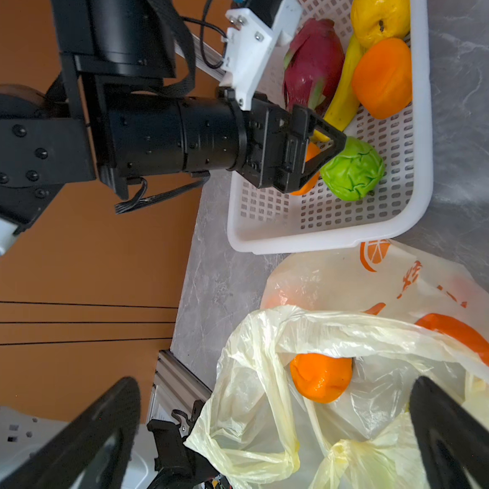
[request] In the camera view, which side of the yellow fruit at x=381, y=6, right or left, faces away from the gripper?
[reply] Right.
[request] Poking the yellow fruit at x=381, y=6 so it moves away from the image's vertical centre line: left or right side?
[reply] Left.
